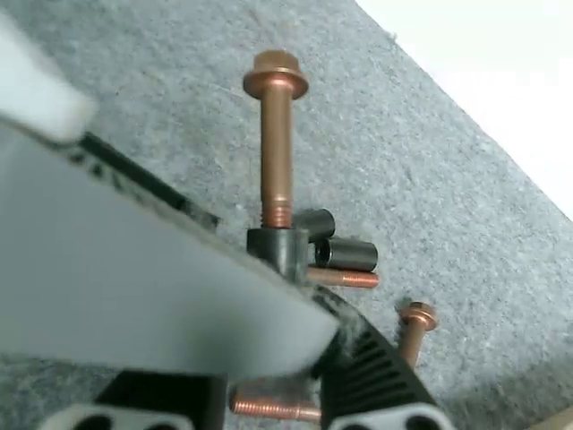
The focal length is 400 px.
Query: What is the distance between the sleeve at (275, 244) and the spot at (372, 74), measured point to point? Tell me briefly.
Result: 32.5 centimeters or so.
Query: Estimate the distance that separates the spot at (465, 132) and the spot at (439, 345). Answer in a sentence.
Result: My estimate is 24.4 centimeters.
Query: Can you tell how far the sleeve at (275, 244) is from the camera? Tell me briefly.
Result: About 10.2 centimeters.
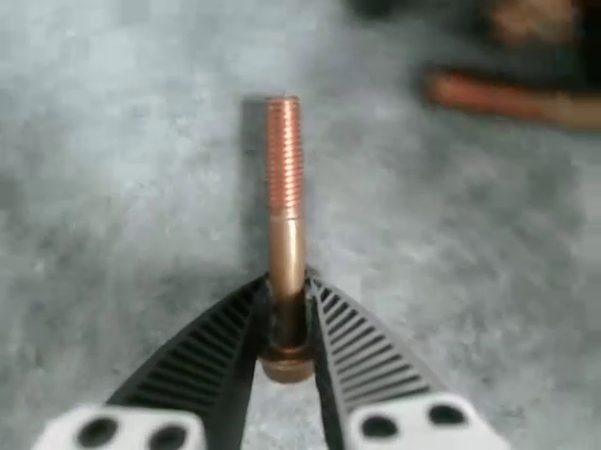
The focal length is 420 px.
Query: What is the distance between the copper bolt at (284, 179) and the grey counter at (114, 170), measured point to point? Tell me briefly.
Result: 5.2 centimeters or so.
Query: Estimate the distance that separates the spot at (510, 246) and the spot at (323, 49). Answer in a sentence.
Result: My estimate is 7.8 centimeters.
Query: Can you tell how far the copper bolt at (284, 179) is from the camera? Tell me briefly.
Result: About 11.4 centimeters.
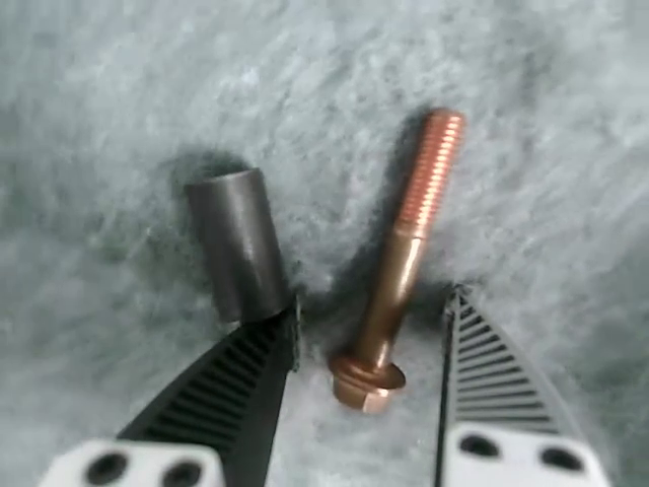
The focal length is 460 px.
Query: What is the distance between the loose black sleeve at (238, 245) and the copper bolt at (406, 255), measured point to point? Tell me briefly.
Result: 4.0 centimeters or so.
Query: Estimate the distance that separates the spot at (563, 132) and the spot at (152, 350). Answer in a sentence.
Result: My estimate is 11.8 centimeters.
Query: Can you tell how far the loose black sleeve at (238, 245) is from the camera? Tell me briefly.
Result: About 10.5 centimeters.
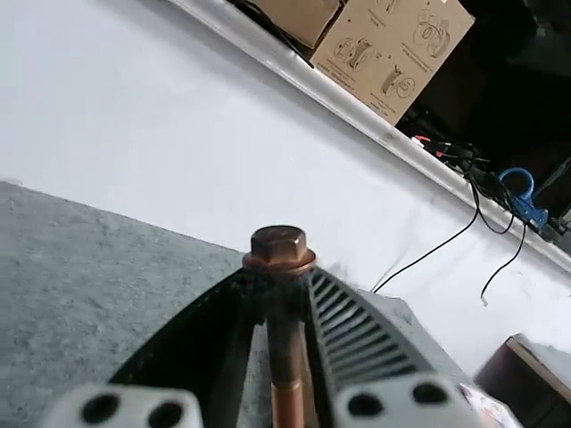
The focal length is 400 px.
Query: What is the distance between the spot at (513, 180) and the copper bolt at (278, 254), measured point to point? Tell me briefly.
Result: 85.2 centimeters or so.
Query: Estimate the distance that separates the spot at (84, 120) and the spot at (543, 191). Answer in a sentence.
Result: My estimate is 90.0 centimeters.
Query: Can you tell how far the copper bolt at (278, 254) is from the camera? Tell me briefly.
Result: About 11.2 centimeters.
